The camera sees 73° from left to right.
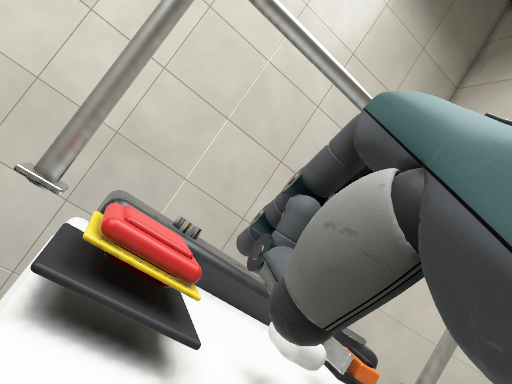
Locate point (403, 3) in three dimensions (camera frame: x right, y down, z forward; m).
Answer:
(0.699, -0.894, 1.655)

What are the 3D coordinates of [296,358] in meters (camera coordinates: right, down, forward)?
(0.033, 0.137, 0.286)

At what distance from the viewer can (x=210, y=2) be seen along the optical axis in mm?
1341

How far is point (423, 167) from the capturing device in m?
0.08

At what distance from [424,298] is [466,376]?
0.973 ft

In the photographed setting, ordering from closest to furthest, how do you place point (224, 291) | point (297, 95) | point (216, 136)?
point (224, 291), point (216, 136), point (297, 95)

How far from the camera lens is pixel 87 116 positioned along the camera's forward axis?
379 mm

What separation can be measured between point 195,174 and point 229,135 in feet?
0.69

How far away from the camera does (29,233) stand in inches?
47.84

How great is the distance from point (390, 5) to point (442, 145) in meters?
1.87

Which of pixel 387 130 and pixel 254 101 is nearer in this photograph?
pixel 387 130

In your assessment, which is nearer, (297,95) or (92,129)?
(92,129)

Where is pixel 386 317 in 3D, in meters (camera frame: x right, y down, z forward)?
(0.515, 0.495, 1.377)

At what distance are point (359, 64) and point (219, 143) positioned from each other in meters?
0.76

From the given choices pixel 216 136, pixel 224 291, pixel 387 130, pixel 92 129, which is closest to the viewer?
pixel 387 130

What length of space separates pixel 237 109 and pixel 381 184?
1389 mm

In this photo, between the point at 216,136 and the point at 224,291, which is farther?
the point at 216,136

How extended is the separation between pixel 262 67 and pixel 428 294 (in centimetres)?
109.5

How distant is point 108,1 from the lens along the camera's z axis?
121.9cm

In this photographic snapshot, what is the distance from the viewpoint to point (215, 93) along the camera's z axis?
4.555ft

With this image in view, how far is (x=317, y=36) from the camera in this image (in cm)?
151.7

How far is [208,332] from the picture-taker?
34.6 cm

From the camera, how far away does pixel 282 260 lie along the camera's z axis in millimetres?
121
